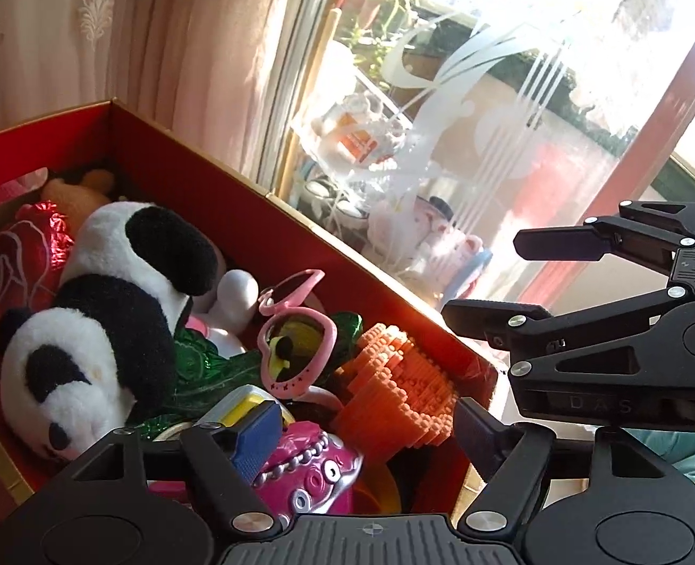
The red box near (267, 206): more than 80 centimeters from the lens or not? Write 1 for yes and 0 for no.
0
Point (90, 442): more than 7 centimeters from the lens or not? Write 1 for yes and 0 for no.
1
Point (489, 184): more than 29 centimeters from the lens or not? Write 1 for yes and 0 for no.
1
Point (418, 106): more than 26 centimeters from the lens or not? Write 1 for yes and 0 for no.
1
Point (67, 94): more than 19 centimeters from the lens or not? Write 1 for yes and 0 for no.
1
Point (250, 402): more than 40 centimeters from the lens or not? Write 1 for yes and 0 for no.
0
